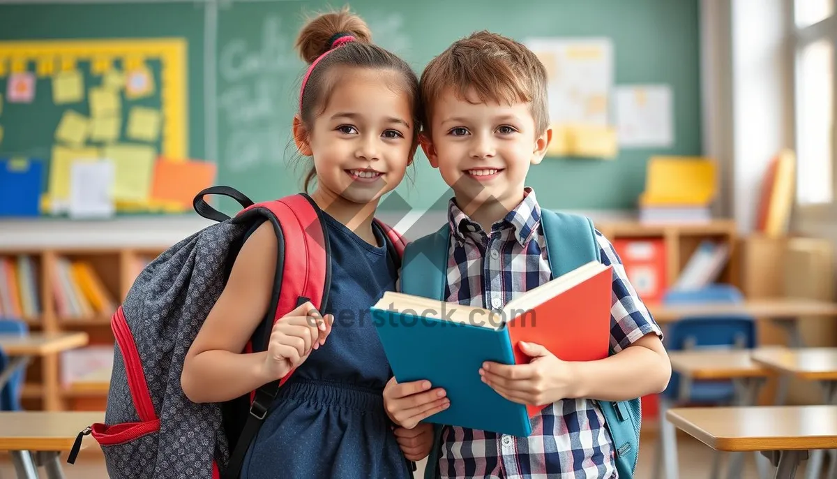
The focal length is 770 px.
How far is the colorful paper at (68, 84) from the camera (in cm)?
477.7
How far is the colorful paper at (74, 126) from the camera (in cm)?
478.1
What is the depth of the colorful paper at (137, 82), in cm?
477.0
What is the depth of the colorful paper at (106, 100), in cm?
477.3
